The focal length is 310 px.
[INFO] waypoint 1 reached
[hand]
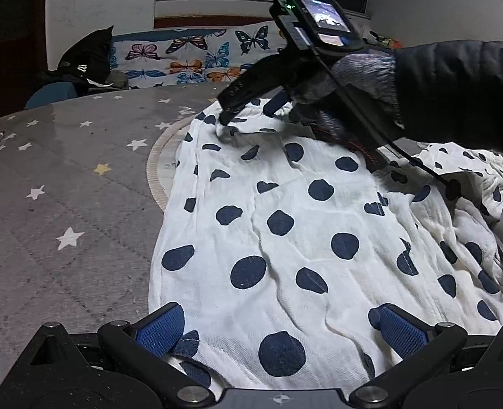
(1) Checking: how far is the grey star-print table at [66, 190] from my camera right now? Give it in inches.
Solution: 10.1 inches
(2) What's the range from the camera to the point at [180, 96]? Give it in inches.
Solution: 19.5 inches
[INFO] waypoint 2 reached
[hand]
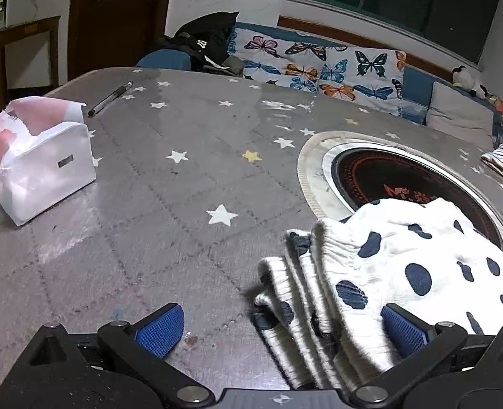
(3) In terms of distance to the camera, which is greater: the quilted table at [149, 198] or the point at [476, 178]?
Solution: the point at [476, 178]
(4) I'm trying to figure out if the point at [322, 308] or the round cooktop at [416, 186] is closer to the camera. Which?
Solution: the point at [322, 308]
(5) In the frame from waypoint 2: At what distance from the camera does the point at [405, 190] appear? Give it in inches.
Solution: 13.1 inches
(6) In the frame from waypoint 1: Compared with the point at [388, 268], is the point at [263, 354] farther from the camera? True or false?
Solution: false
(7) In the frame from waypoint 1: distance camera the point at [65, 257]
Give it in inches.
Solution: 7.4 inches
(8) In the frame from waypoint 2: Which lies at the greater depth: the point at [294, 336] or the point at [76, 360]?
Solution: the point at [294, 336]
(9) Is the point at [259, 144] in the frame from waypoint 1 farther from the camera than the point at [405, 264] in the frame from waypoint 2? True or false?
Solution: true
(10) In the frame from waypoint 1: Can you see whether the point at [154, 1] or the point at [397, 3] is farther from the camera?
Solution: the point at [397, 3]
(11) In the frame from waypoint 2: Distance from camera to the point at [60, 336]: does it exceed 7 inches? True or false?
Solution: false
